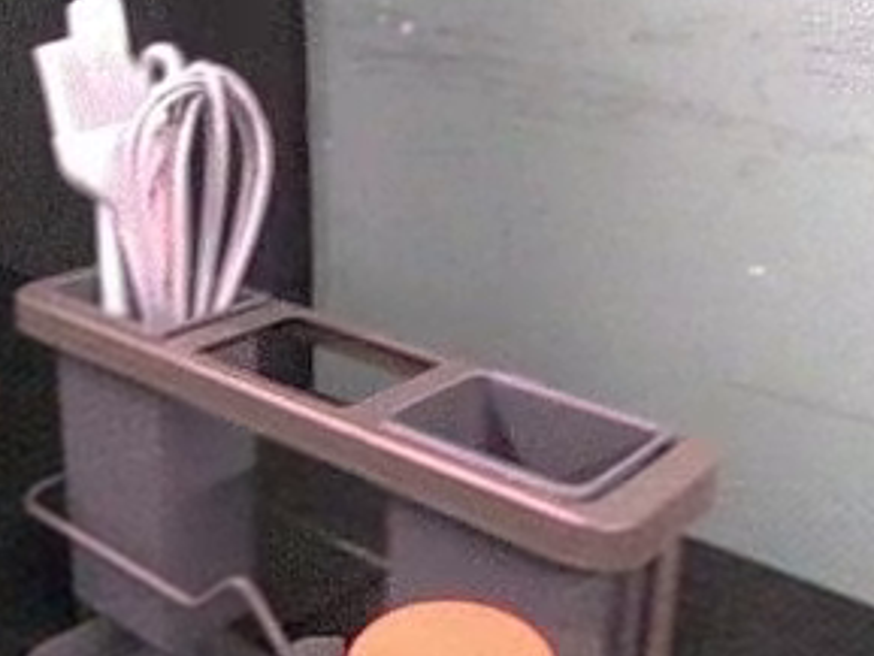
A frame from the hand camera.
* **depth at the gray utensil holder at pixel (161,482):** 39.0 cm
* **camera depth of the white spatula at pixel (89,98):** 38.3 cm
